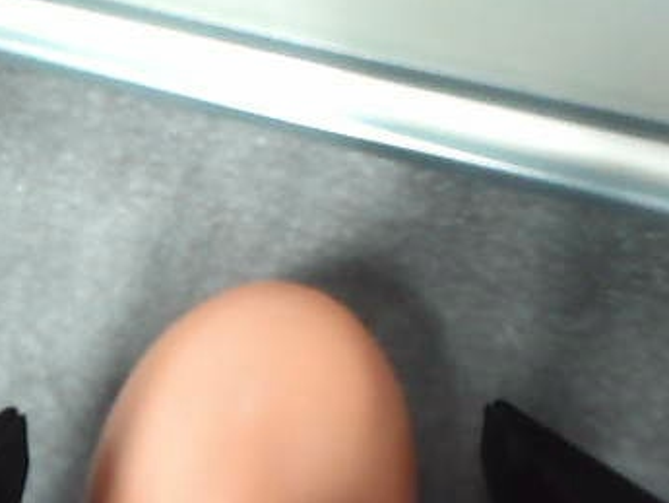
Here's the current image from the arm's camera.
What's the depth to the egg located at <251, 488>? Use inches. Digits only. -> 4.1
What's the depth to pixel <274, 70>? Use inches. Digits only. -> 4.9
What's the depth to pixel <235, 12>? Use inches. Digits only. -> 4.6
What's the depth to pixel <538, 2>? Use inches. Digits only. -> 3.9
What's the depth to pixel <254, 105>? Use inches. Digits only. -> 5.2
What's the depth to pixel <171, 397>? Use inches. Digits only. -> 4.4
